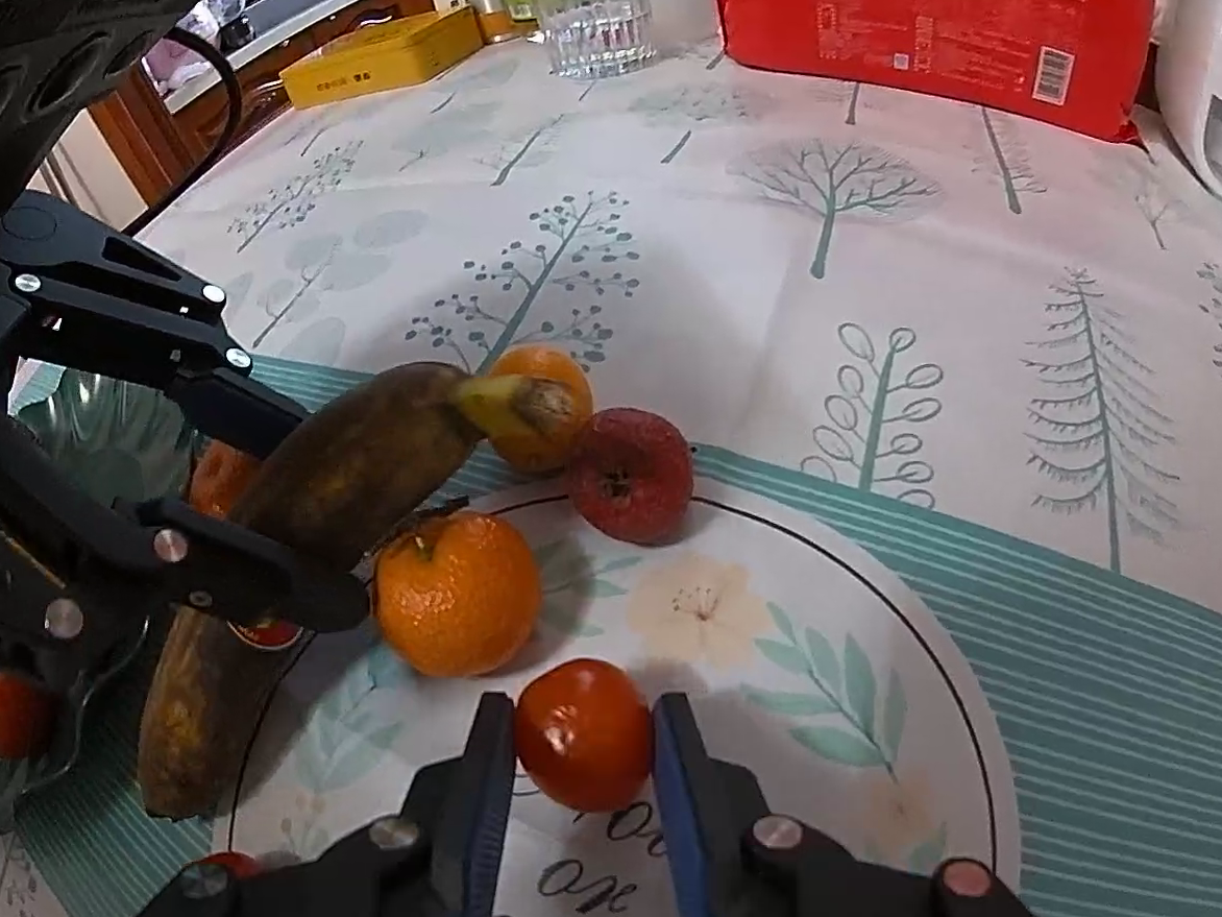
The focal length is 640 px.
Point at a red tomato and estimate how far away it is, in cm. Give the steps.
Pixel: (582, 719)
Opposite edges: (582, 658), (582, 810)
Apparent size = 810 - 658 = 152 px
True size ≈ 3.0 cm
Distance = focal length · true size / apparent size = 640 · 3.0 / 152 = 12.6 cm
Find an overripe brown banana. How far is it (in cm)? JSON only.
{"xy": [385, 445], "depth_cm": 12.9}
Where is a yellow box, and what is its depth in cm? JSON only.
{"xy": [409, 50], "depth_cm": 39.5}
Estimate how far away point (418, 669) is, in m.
0.144
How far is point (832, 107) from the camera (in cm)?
27.9
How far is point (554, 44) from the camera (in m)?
0.344
